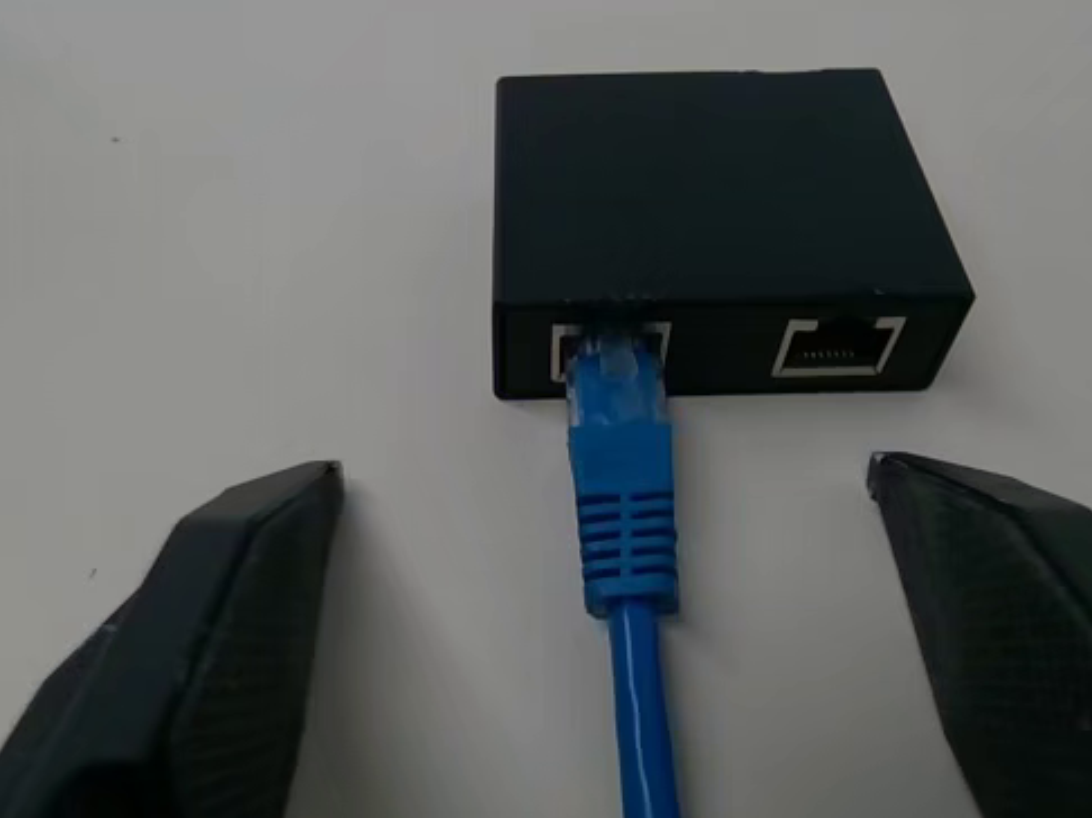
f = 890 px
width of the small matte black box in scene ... 52 millimetres.
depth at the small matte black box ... 104 millimetres.
